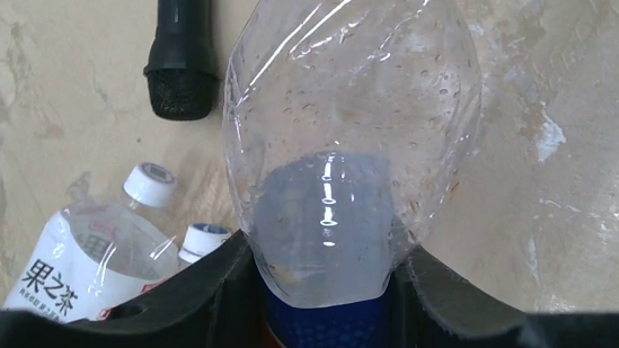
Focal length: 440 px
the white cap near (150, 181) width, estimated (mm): 29
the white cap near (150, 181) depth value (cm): 29
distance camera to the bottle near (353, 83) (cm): 8
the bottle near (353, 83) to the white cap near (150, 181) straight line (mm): 245
